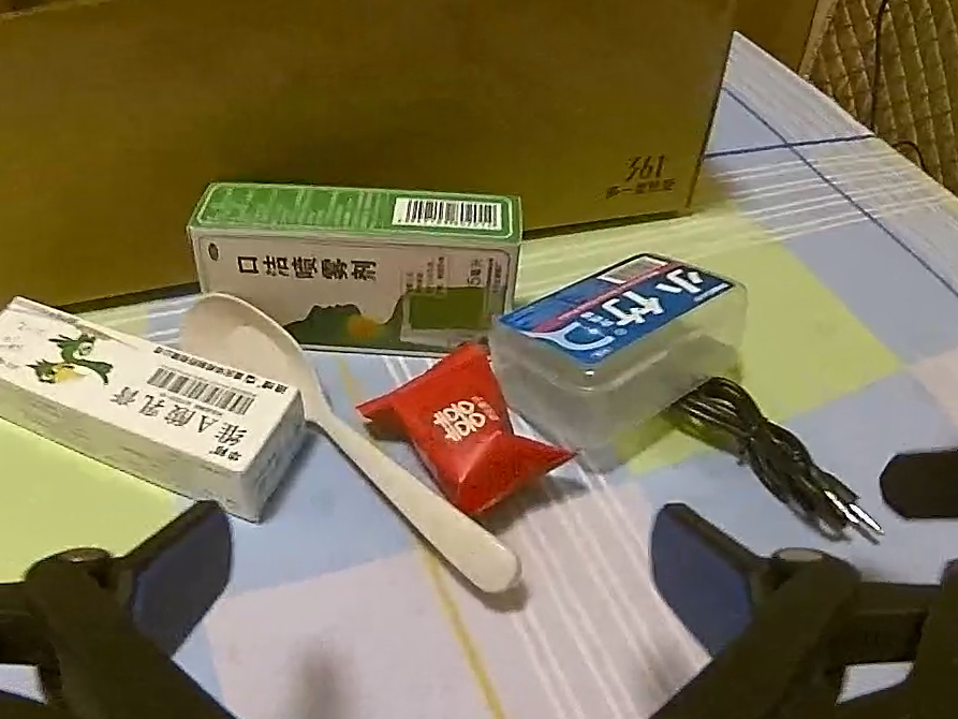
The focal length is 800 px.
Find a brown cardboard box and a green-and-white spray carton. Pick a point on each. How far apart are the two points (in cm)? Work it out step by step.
Brown cardboard box: at (309, 108), depth ≈ 29.7 cm
Green-and-white spray carton: at (358, 265), depth ≈ 29.2 cm
Difference across the image ≈ 6.4 cm
Depth difference = 29.7 − 29.2 = 0.5 cm
Distance = √(difference across the image² + depth difference²) = √(6.4² + 0.5²) = 6.4 cm
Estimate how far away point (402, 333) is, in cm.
31.3
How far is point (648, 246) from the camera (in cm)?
38.5
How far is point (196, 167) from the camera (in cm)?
29.9
